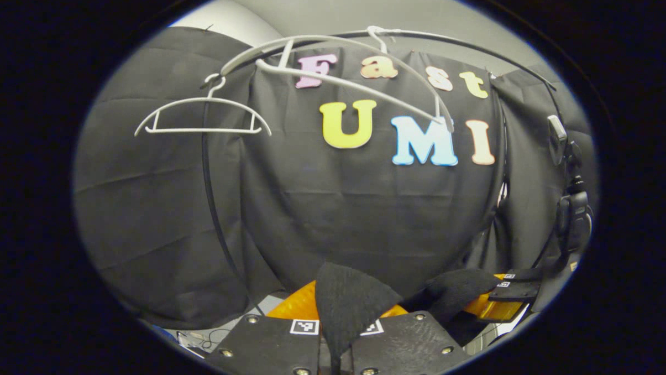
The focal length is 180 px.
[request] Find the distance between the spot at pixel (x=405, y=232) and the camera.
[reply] 81.5 cm
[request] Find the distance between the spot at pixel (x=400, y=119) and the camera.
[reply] 83.8 cm
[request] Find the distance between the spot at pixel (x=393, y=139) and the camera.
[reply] 84.3 cm
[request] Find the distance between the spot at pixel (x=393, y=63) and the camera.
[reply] 83.8 cm
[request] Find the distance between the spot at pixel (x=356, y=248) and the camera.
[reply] 87.8 cm
